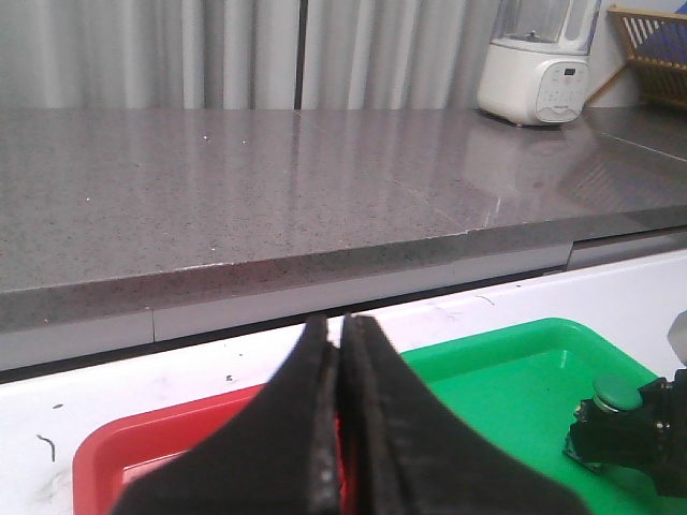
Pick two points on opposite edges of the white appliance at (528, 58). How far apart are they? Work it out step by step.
True size ≈ 24.2 cm
Endpoints: (487, 52), (588, 67)
Apparent size = √((588 - 487)² + (67 - 52)²) = 102 px
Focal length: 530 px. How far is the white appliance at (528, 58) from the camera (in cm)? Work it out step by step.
Depth = focal length · true size / apparent size = 530 · 24.2 / 102 = 125.7 cm
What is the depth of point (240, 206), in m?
0.661
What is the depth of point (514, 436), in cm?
46.7
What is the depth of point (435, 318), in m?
0.635
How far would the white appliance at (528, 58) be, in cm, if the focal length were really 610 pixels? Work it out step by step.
Depth = focal length · true size / apparent size = 610 · 24.2 / 102 = 144.7 cm
